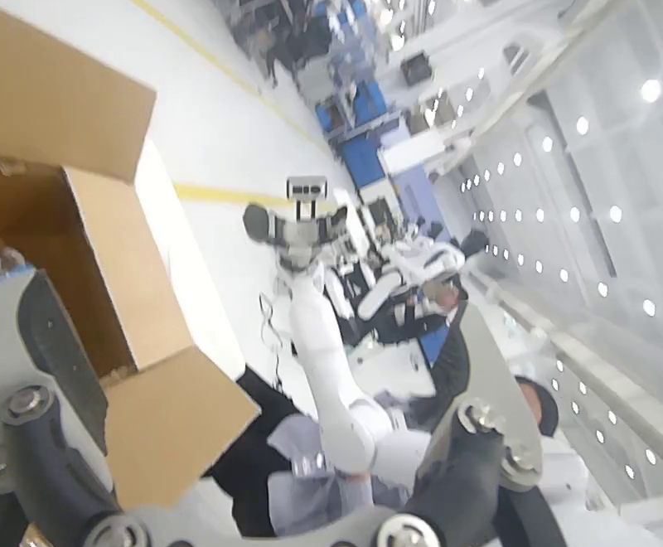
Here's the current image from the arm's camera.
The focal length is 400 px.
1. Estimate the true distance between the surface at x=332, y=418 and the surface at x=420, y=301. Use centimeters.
About 354.1 cm
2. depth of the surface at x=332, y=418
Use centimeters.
About 69.2 cm
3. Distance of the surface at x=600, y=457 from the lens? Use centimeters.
About 635.3 cm
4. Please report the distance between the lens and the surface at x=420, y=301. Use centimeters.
About 412.2 cm
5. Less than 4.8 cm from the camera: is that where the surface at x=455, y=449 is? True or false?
False
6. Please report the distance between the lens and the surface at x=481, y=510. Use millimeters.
About 71 mm
